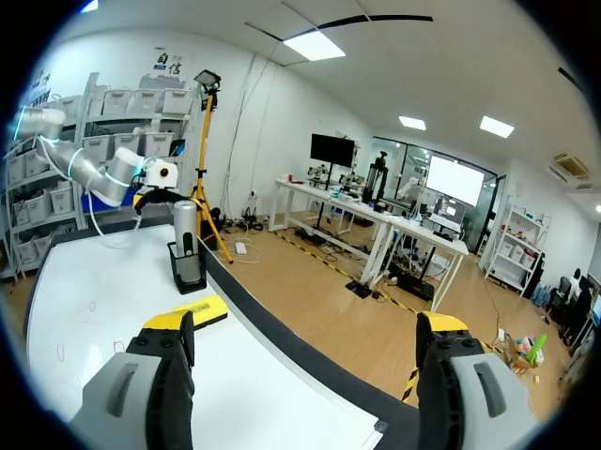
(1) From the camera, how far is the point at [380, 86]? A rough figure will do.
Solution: 2.56m
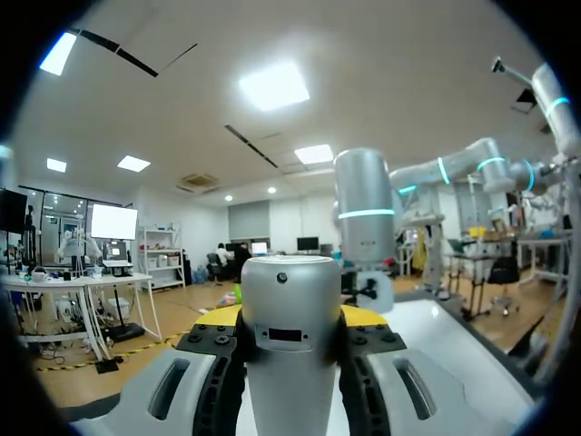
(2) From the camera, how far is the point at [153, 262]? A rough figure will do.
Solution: 3.50m
